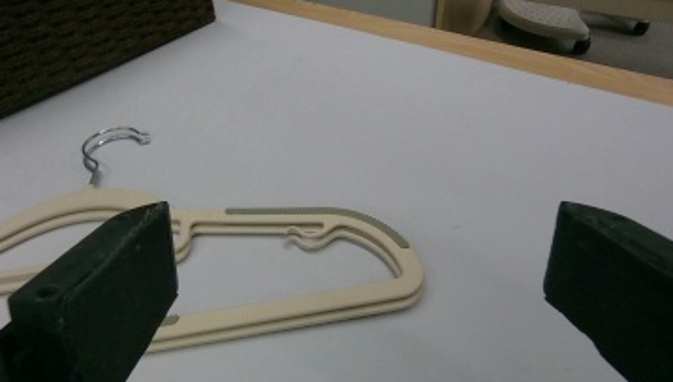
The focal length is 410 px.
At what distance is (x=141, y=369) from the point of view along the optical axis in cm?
20.0

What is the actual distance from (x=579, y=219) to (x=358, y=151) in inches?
9.70

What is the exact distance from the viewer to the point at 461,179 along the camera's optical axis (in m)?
0.294

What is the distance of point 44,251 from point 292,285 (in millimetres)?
168

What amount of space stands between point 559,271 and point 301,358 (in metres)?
0.150

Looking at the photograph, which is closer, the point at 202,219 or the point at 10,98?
the point at 202,219

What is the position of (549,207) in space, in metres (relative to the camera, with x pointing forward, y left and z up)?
(0.271, -0.139, -0.011)

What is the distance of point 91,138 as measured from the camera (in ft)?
1.120

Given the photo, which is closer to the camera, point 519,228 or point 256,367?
point 256,367

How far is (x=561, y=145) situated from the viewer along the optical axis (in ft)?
1.041

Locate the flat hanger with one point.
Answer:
[207, 258]

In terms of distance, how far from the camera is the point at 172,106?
1.252ft

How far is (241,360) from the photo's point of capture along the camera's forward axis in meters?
0.203

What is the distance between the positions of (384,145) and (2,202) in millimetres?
292

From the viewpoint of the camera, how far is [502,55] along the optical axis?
465 millimetres

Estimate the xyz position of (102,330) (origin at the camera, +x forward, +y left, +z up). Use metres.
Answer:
(0.064, 0.038, -0.022)

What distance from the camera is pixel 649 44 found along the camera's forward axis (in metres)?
1.698

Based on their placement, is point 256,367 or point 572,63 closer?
point 256,367
